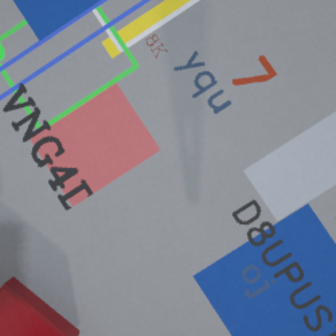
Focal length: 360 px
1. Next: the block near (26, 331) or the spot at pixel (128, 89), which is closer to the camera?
the block near (26, 331)
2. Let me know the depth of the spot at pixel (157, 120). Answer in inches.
5.5 inches
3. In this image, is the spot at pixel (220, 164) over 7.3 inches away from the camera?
no
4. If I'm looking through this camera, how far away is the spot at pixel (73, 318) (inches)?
5.1 inches
